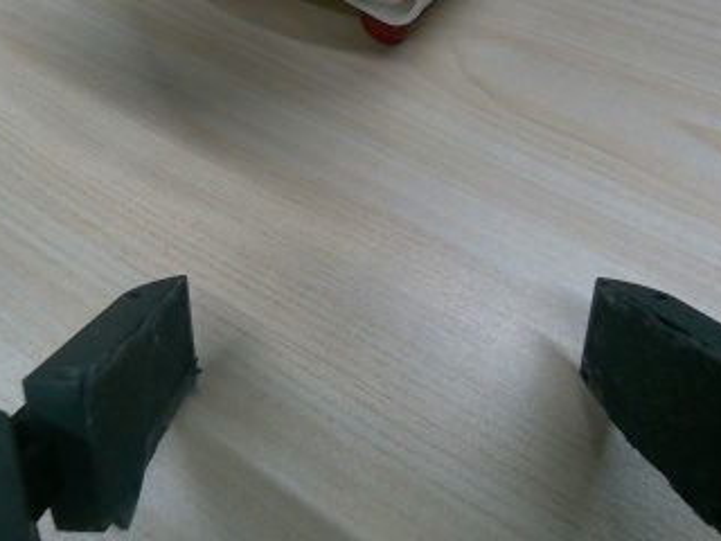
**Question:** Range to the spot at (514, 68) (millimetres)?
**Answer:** The camera sees the spot at (514, 68) at a depth of 149 millimetres.

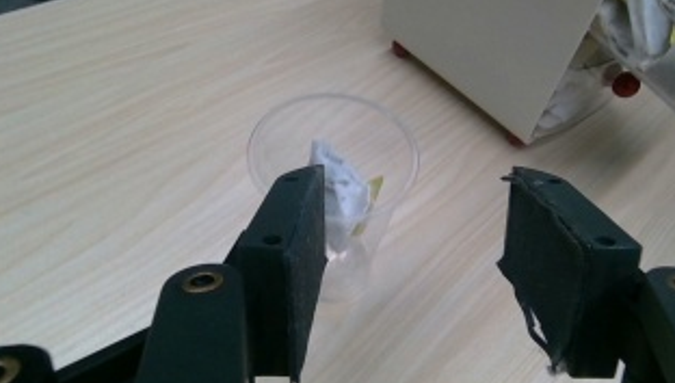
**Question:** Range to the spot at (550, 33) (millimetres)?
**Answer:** The camera sees the spot at (550, 33) at a depth of 255 millimetres.

